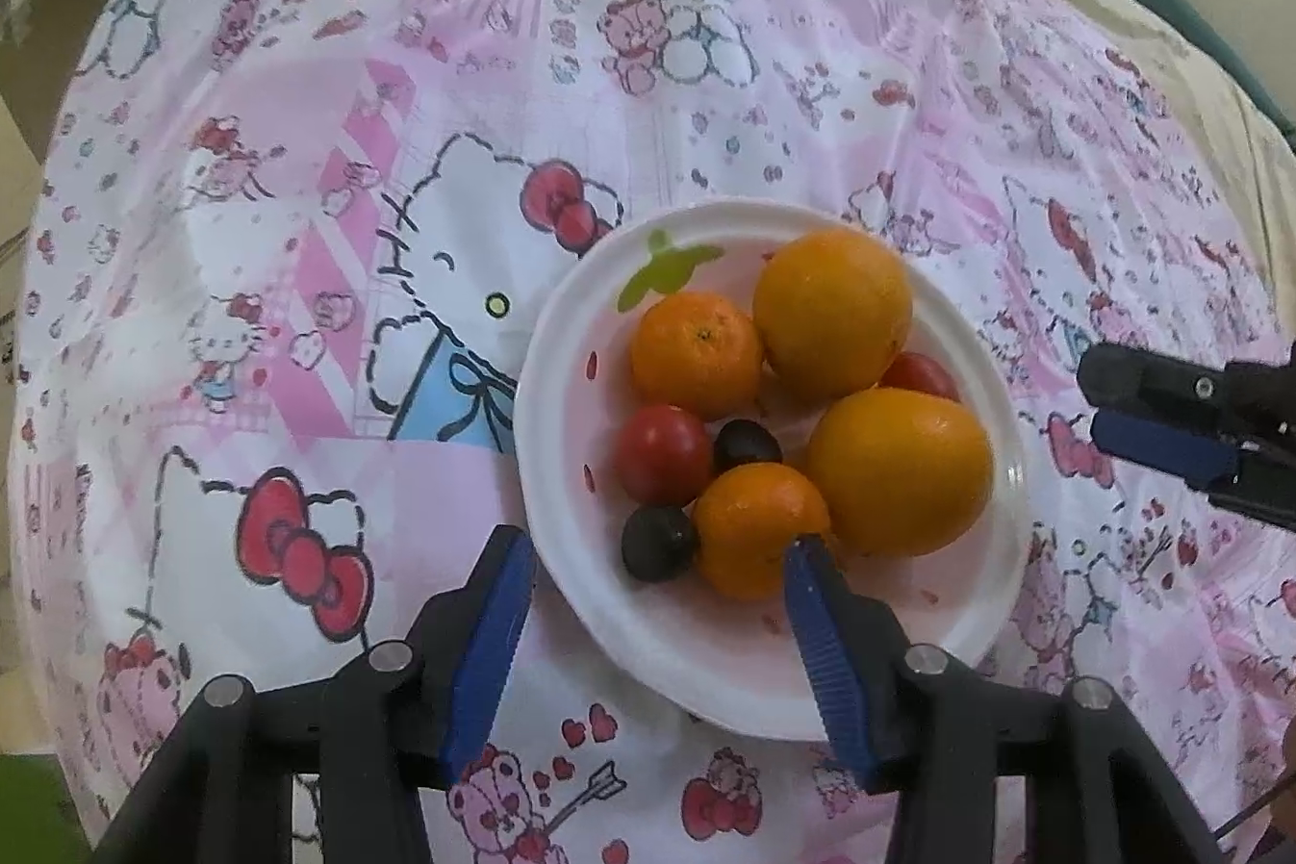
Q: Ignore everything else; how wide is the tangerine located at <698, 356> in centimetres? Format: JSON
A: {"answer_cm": 4.3}
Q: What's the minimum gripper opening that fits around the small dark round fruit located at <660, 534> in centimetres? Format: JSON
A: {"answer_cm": 2.2}
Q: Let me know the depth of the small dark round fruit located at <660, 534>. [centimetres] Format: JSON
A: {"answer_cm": 16.4}
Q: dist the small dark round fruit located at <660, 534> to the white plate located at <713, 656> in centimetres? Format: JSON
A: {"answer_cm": 4.3}
